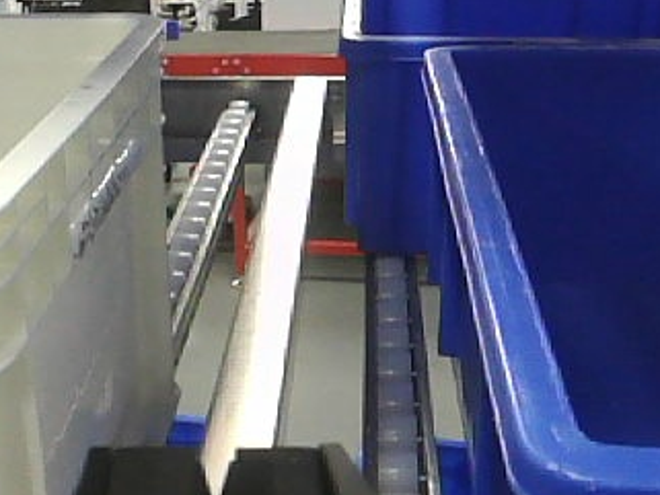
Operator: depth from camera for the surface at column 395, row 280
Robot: The surface at column 395, row 280 lies at roughly 77.1 centimeters from the camera.
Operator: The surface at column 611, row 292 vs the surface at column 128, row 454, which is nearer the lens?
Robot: Comparing the surface at column 611, row 292 with the surface at column 128, row 454, the nearer to the camera is the surface at column 128, row 454.
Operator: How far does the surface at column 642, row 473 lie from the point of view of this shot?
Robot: The surface at column 642, row 473 has a depth from the camera of 26.5 centimeters.
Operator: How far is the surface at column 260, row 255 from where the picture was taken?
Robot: The camera depth at the surface at column 260, row 255 is 73.8 centimeters.
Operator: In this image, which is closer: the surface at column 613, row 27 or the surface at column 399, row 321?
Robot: Of the surface at column 613, row 27 and the surface at column 399, row 321, nearest the camera position is the surface at column 399, row 321.
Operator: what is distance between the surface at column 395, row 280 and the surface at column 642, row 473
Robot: distance from the surface at column 395, row 280 to the surface at column 642, row 473 is roughly 50.8 centimeters
